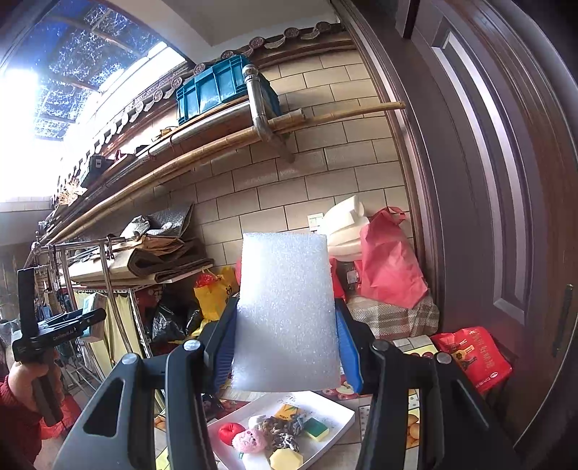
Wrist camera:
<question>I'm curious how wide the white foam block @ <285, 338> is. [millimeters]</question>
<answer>47 mm.</answer>
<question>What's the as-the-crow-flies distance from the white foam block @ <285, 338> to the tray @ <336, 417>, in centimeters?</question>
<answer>52.8 cm.</answer>
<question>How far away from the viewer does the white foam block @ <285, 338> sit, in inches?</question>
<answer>3.8 in.</answer>
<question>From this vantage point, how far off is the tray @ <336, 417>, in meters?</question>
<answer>0.430 m.</answer>
